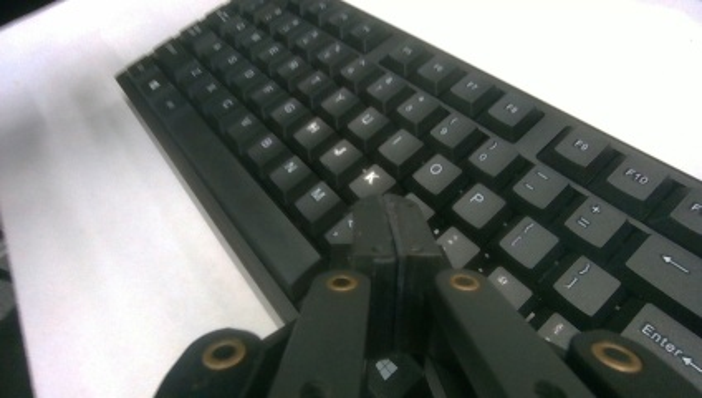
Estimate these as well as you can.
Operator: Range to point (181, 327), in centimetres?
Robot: approximately 14.1 cm
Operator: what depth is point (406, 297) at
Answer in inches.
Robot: approximately 3.0 in
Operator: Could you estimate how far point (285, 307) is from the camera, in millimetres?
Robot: approximately 122 mm
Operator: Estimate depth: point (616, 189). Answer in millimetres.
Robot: approximately 114 mm
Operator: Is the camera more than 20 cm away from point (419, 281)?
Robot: nope
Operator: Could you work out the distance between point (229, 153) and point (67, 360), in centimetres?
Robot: approximately 10.5 cm
